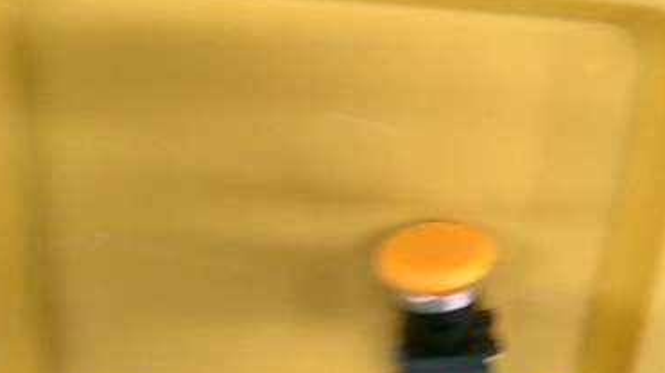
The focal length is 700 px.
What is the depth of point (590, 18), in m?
0.22
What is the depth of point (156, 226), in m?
0.26
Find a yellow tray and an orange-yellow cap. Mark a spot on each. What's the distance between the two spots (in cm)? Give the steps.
Yellow tray: at (164, 121), depth ≈ 24.5 cm
Orange-yellow cap: at (434, 259), depth ≈ 23.6 cm
Difference across the image ≈ 10.6 cm
Depth difference = 24.5 − 23.6 = 0.9 cm
Straight-line distance = √(difference across the image² + depth difference²) = √(10.6² + 0.9²) = 10.6 cm
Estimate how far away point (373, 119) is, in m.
0.24
